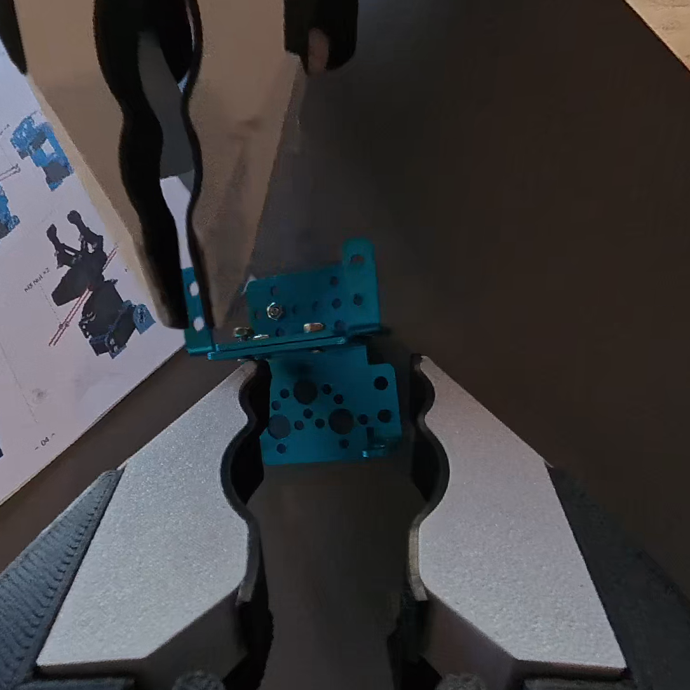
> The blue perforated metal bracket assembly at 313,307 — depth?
Around 5.6 inches.
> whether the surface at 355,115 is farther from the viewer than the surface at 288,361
Yes
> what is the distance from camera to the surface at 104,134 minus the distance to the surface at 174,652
Something like 2.5 inches.
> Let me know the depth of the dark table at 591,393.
The depth is 5.7 inches.
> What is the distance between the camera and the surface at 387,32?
It's roughly 8.4 inches from the lens.
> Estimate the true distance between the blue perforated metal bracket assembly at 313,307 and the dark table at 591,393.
I'd say 3.2 inches.
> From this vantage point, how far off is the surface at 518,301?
I'd estimate 6.3 inches.
